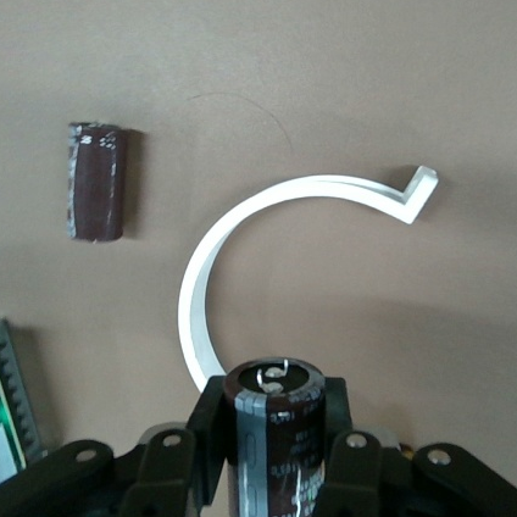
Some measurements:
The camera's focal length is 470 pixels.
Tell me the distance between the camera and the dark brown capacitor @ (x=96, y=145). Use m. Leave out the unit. 0.243
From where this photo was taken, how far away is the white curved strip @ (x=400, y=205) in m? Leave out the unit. 0.228
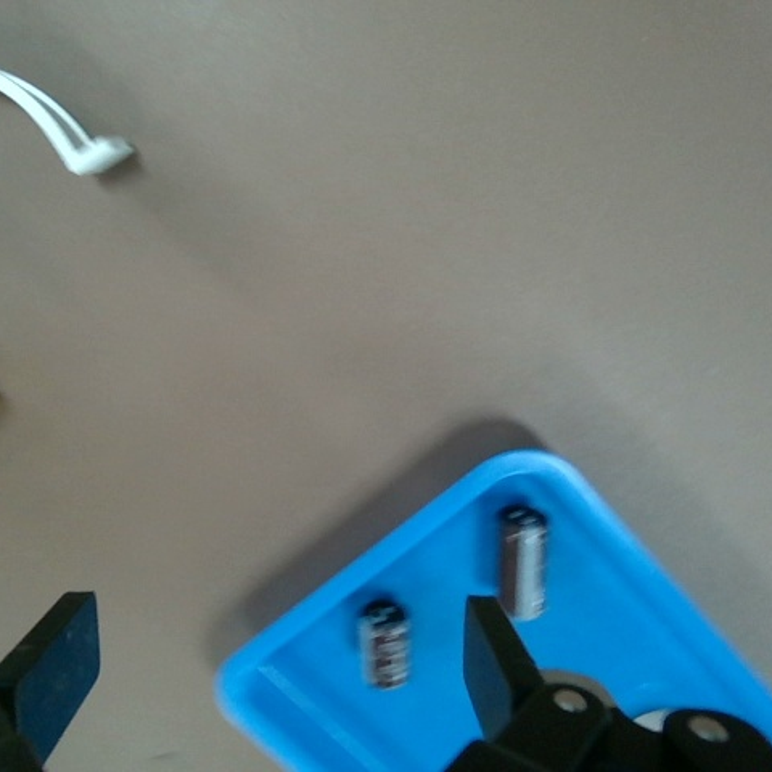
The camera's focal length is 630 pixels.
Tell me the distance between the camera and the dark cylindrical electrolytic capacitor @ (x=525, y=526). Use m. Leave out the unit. 0.346
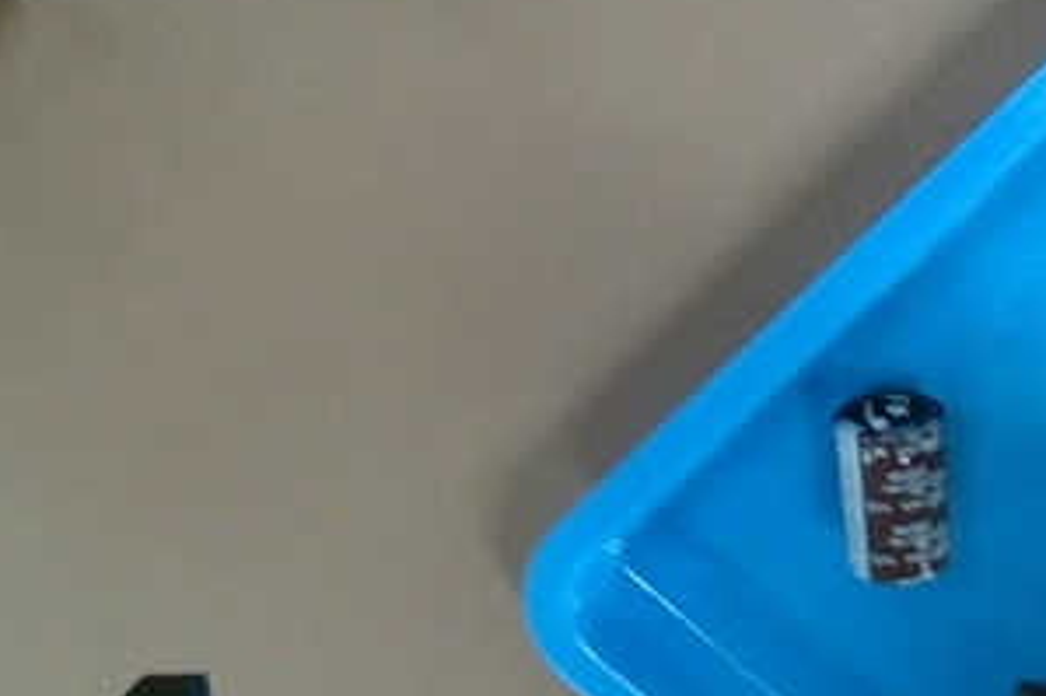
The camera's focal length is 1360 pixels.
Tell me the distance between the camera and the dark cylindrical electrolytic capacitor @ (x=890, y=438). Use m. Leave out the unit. 0.357
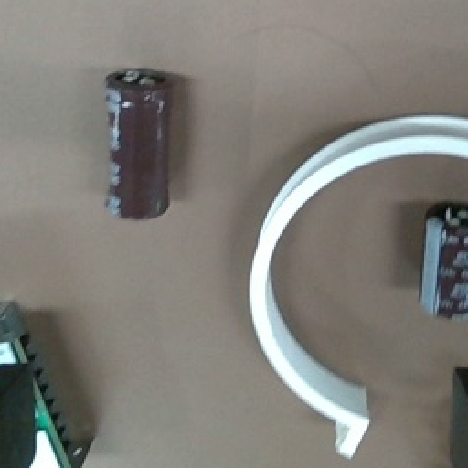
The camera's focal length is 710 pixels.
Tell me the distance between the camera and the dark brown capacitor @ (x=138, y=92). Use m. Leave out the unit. 0.297
